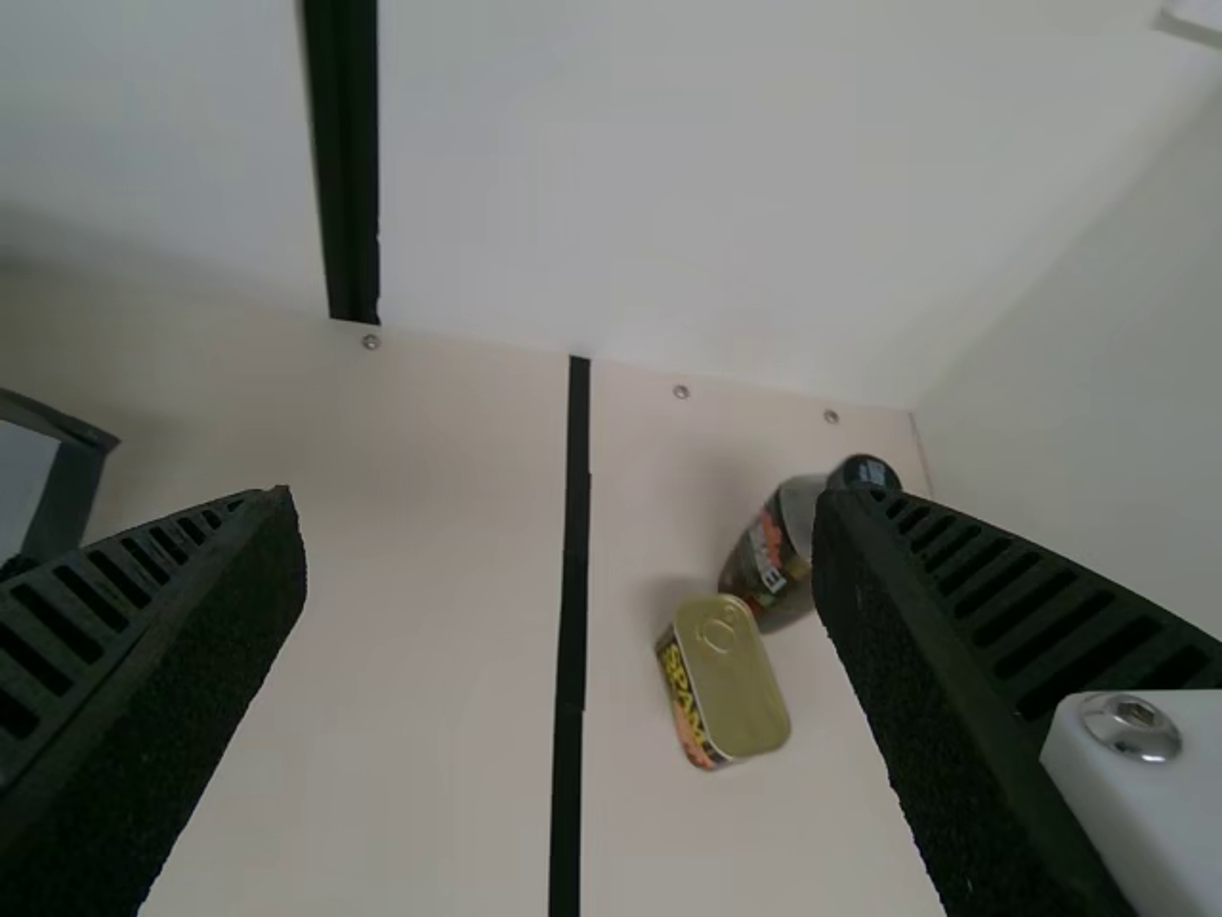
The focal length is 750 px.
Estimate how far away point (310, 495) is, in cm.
50.8
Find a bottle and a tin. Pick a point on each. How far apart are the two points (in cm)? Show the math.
Bottle: pixel (768, 554), depth ~ 46.0 cm
Tin: pixel (726, 682), depth ~ 45.8 cm
Gap across the image ~ 8.2 cm
Depth gap = 46.0 - 45.8 = 0.2 cm
Distance = sqrt(gap across the image**2 + depth gap**2) = sqrt(8.2**2 + 0.2**2) = 8.2 cm
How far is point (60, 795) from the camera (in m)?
0.061
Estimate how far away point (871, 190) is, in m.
0.498
